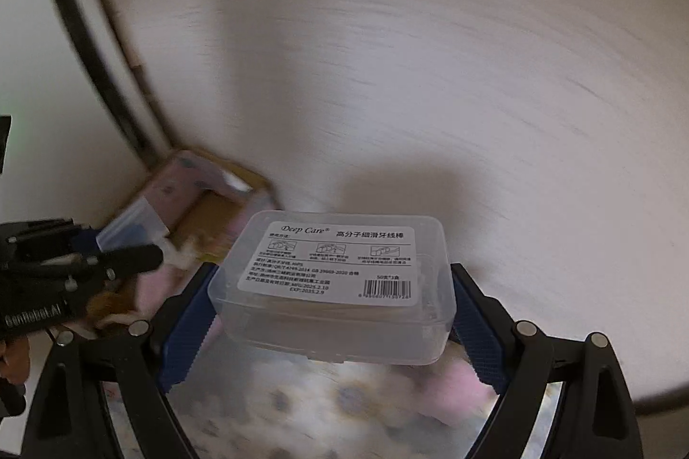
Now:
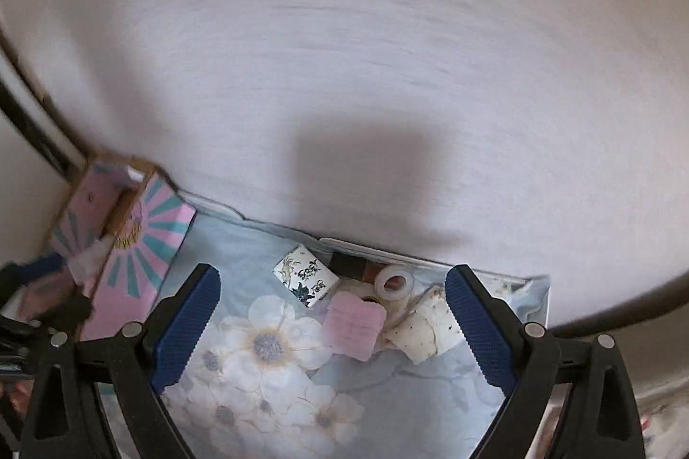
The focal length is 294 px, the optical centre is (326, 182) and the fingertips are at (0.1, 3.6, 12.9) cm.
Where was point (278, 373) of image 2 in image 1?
[356, 426]
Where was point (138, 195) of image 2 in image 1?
[240, 212]
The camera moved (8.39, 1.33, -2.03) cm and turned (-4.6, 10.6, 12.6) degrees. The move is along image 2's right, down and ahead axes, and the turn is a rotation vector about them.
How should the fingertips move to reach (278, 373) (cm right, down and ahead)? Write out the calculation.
In image 1: (356, 426)
Lens distortion: too large to triangulate
Estimated depth ≈ 24.3 cm
Right of the camera ≈ -4.8 cm
Down from the camera ≈ 18.9 cm
From the fingertips = (right, down, depth) - fingertips = (-4.8, 18.9, 24.3) - (0.1, 3.6, 12.9) = (-4.9, 15.3, 11.4) cm
If I closed now, would that point be between the fingertips? no
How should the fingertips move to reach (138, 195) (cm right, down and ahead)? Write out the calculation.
In image 1: (240, 212)
Lens distortion: too large to triangulate
Estimated depth ≈ 28.6 cm
Right of the camera ≈ -21.6 cm
Down from the camera ≈ 1.5 cm
From the fingertips = (right, down, depth) - fingertips = (-21.6, 1.5, 28.6) - (0.1, 3.6, 12.9) = (-21.7, -2.1, 15.7) cm
If I closed now, would that point be between the fingertips? no
